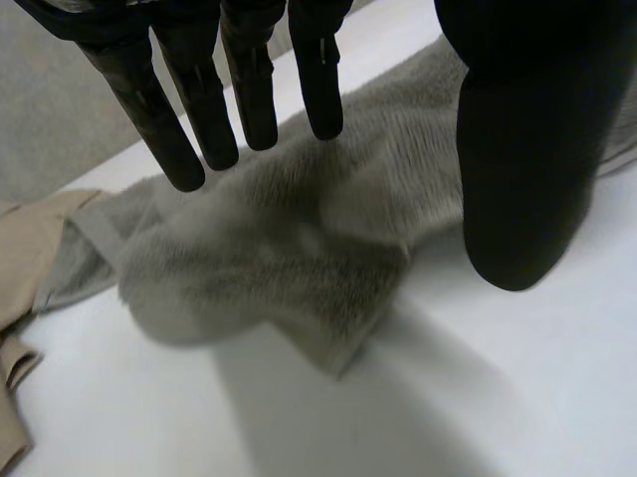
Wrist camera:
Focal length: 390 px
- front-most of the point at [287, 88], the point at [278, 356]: the point at [278, 356]
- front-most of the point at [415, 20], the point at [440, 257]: the point at [440, 257]
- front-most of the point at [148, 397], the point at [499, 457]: the point at [499, 457]
